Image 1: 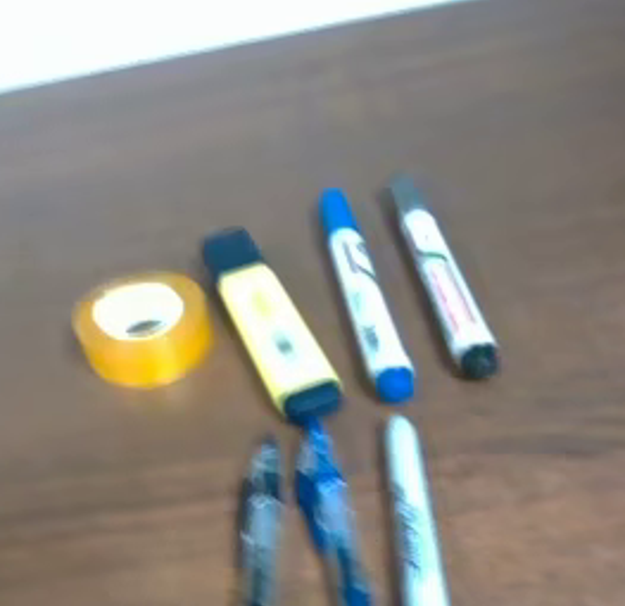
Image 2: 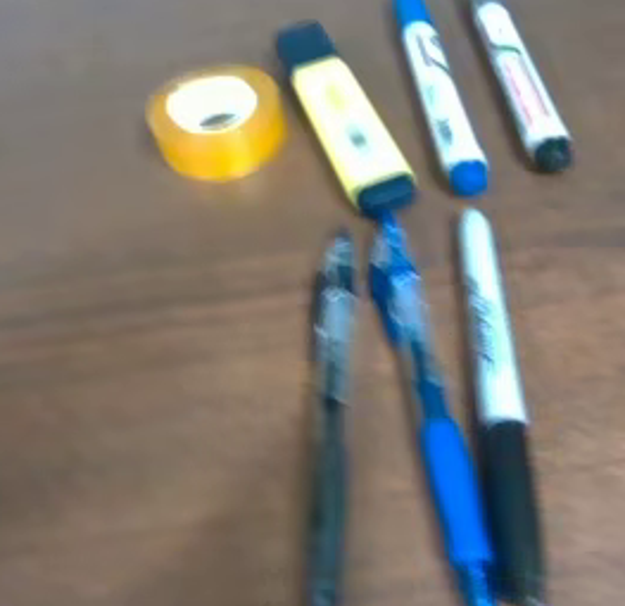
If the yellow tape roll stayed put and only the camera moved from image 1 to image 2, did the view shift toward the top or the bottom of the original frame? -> the bottom
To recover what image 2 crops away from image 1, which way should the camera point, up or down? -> up
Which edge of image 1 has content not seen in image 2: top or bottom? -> top
